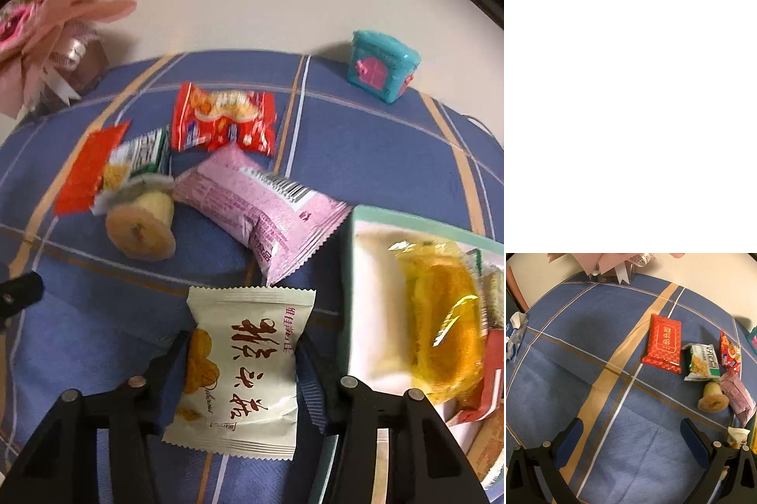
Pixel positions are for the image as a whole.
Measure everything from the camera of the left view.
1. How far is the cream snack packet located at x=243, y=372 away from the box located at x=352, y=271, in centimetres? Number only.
7.1
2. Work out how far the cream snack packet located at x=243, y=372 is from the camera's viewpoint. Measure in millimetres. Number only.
95
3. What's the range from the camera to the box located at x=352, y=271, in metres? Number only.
0.112
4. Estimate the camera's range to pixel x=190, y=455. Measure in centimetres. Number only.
10.0
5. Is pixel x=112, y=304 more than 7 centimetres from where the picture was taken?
yep
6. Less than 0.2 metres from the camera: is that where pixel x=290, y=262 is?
yep
